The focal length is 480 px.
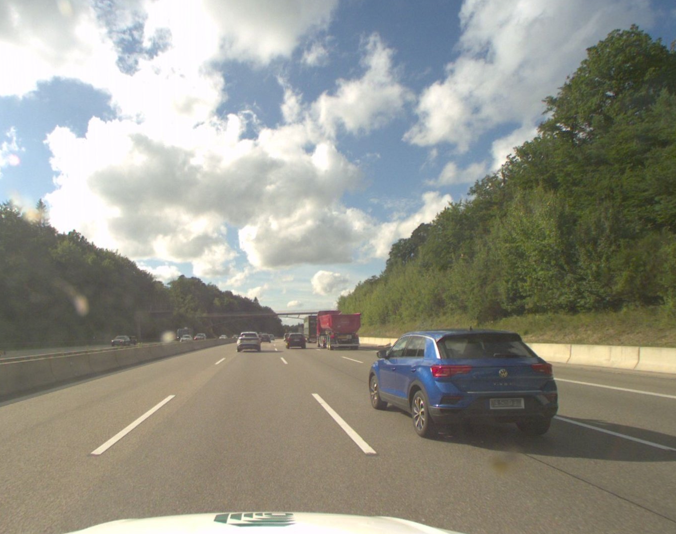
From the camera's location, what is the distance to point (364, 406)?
978cm

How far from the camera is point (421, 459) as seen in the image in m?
5.74

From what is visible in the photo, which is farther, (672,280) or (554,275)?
(554,275)

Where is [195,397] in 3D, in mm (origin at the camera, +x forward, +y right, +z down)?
(10935, -3453, 3073)

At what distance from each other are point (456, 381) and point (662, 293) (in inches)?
908

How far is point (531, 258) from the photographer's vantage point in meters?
32.9

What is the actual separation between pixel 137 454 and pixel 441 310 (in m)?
52.1

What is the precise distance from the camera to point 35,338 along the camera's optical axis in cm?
6078

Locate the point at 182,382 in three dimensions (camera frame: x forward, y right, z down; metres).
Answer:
(14.24, -4.91, 3.54)

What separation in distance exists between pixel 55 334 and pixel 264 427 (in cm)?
7453

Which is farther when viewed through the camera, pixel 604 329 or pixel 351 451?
pixel 604 329

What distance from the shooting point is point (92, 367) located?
17.1m

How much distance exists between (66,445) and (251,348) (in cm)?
3138

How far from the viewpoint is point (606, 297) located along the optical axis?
29445 millimetres

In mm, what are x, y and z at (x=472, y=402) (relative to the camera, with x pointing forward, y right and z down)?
(5583, 1417, 1505)

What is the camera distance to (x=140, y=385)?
13.4 meters

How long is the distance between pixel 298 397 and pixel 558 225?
3074cm

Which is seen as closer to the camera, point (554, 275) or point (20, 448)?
point (20, 448)

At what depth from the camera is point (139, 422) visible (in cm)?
755

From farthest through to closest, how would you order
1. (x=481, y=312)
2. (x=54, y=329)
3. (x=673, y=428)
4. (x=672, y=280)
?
(x=54, y=329) → (x=481, y=312) → (x=672, y=280) → (x=673, y=428)

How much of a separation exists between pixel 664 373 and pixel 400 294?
2253 inches

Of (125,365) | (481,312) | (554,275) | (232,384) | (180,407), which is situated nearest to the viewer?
(180,407)

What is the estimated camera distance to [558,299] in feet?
106
